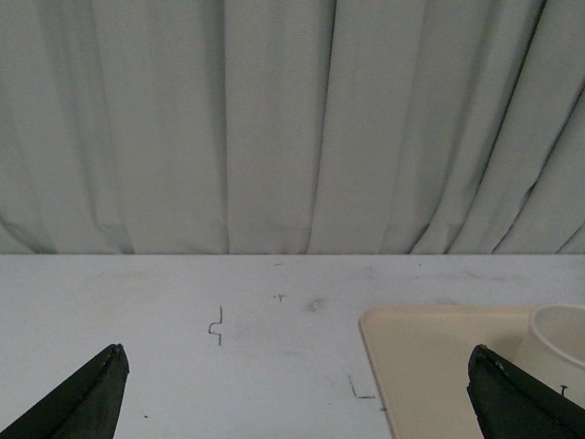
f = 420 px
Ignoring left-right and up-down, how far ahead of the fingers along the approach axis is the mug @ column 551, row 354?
~17.8 centimetres
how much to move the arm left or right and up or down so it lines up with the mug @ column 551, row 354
right by 23.8 centimetres, down by 16.8 centimetres
